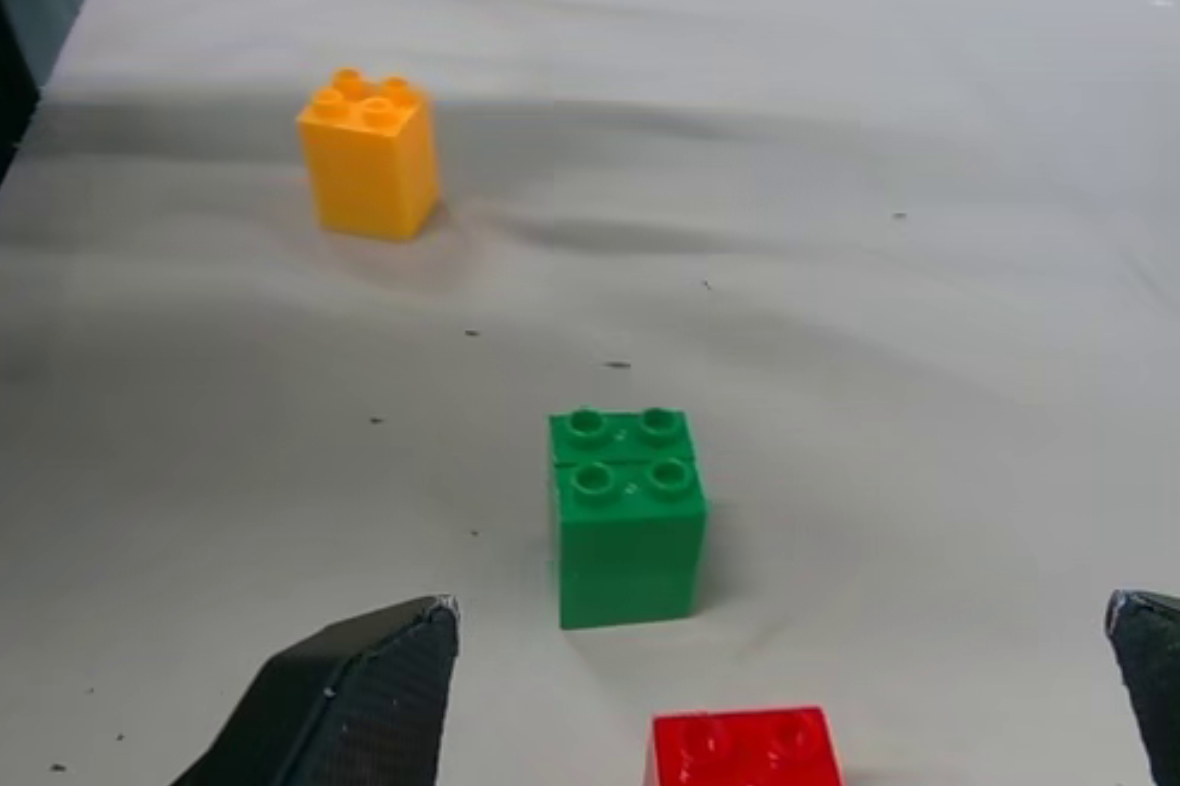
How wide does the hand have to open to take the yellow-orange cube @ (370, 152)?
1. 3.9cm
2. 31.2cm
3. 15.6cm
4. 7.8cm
1. 3.9cm
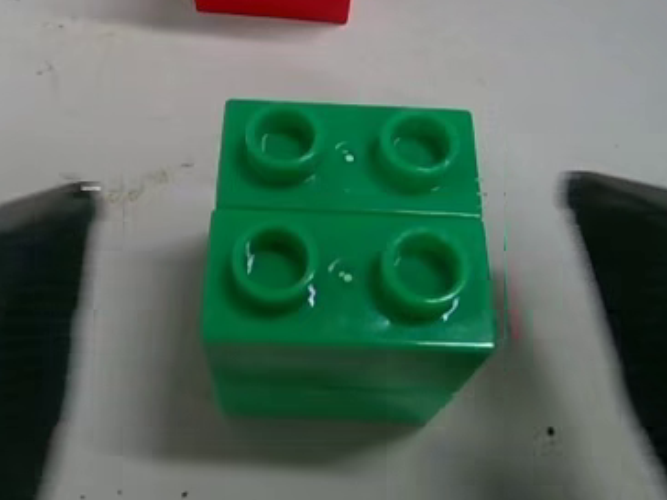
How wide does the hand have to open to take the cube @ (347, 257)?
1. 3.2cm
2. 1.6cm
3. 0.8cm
1. 3.2cm
